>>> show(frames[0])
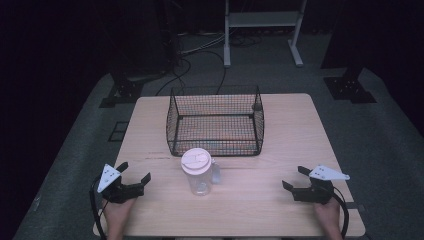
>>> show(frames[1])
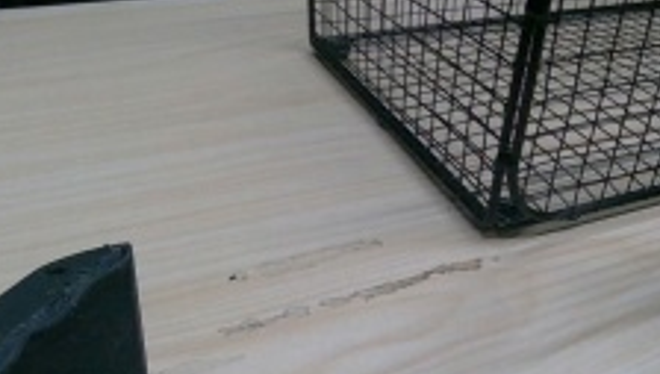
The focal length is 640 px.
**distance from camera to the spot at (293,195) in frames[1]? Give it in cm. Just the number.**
27.3

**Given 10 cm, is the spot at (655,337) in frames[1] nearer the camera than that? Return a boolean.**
False

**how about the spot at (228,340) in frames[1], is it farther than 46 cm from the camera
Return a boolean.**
False

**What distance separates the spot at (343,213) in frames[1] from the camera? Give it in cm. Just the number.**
26.2

